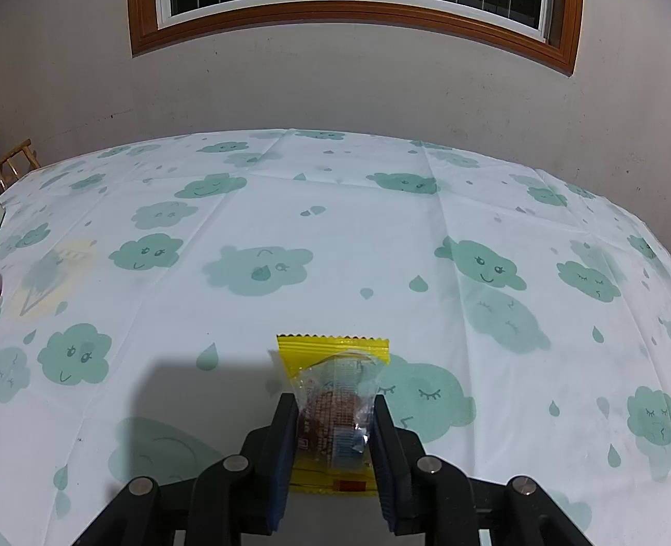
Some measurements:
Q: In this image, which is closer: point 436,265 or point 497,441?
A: Point 497,441
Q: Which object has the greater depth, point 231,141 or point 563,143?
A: Point 563,143
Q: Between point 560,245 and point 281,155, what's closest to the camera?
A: Point 560,245
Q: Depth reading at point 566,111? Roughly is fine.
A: Approx. 30 inches
